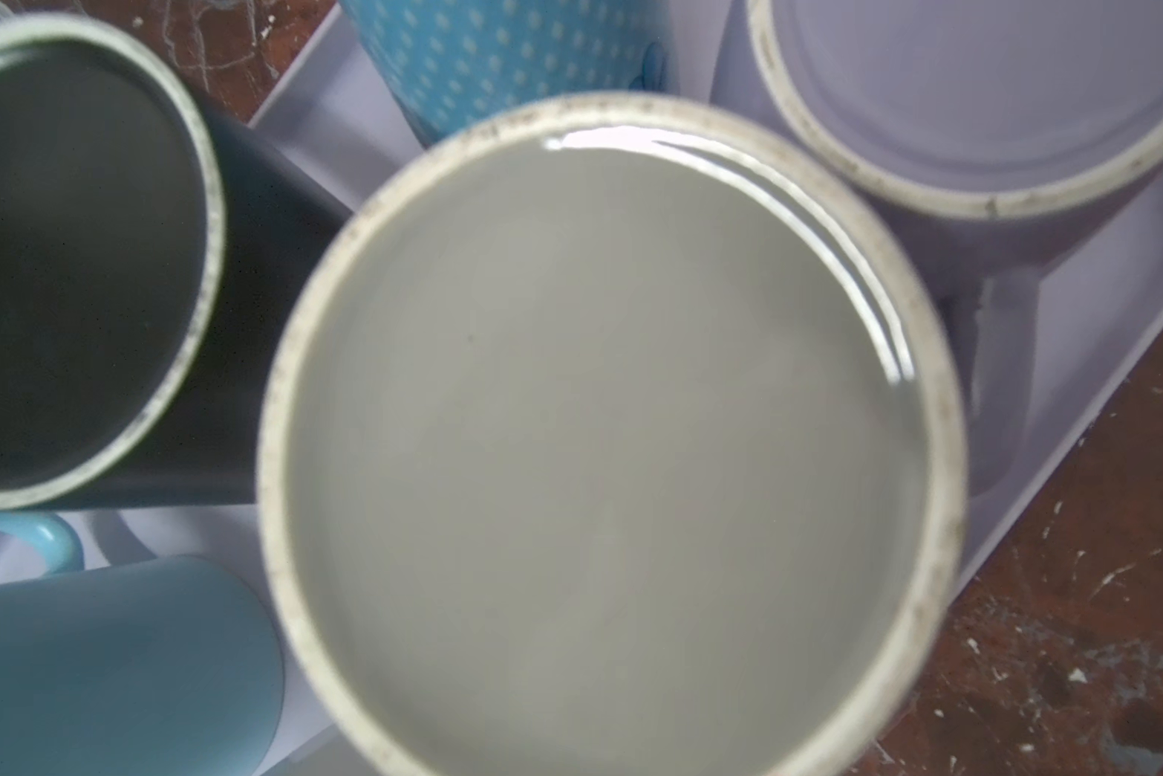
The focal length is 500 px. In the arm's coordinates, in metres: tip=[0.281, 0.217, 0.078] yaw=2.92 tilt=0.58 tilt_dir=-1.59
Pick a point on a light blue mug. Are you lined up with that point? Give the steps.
Light blue mug: pixel (113, 676)
Going straight down, the gripper lands at: (656, 637)
Offset right in the picture: about -0.138 m
Offset up in the picture: about 0.000 m
Picture right, in the arm's axes = (cos(yaw), sin(yaw)) = (cos(2.92), sin(2.92)) = (-0.976, 0.220)
Picture up, in the arm's axes = (-sin(yaw), cos(yaw)) = (-0.220, -0.976)
Move = offset right * picture right + offset up * picture up = -0.138 * (-0.976, 0.220) + 0.000 * (-0.220, -0.976) = (0.135, -0.030) m
Target = tip + move = (0.281, 0.217) + (0.135, -0.030) = (0.416, 0.187) m
Length of the move = sqrt(0.135^2 + (-0.030)^2) = 0.138 m
Lined up (within 0.02 m)? 0.138 >= 0.02, so no
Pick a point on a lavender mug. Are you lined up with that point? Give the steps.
Lavender mug: pixel (1000, 116)
Going straight down, the gripper lands at: (656, 637)
Offset right in the picture: about 0.060 m
Offset up in the picture: about 0.096 m
Picture right, in the arm's axes = (cos(yaw), sin(yaw)) = (cos(2.92), sin(2.92)) = (-0.976, 0.220)
Picture up, in the arm's axes = (-sin(yaw), cos(yaw)) = (-0.220, -0.976)
Move = offset right * picture right + offset up * picture up = 0.060 * (-0.976, 0.220) + 0.096 * (-0.220, -0.976) = (-0.080, -0.080) m
Target = tip + move = (0.281, 0.217) + (-0.080, -0.080) = (0.201, 0.137) m
Length of the move = sqrt((-0.080)^2 + (-0.080)^2) = 0.113 m
Lined up (within 0.02 m)? 0.113 >= 0.02, so no
